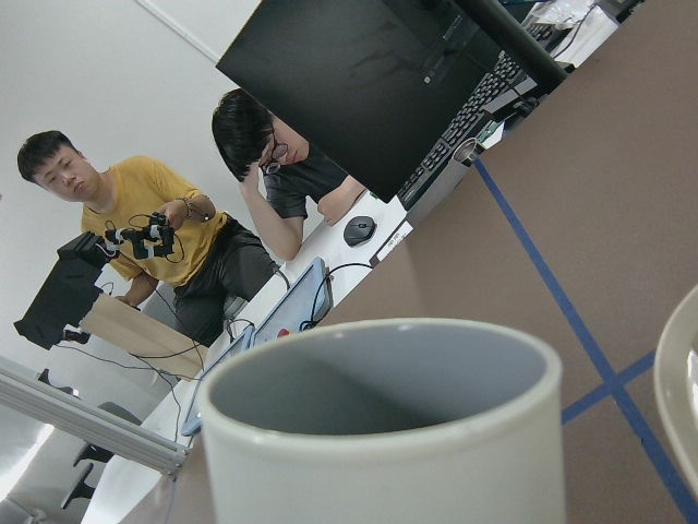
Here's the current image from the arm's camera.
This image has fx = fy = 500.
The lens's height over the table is 31 cm.
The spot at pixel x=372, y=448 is 26 cm above the table.
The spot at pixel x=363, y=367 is 24 cm above the table.
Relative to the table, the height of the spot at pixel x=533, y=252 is 0 cm.
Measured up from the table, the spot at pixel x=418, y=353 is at 23 cm.
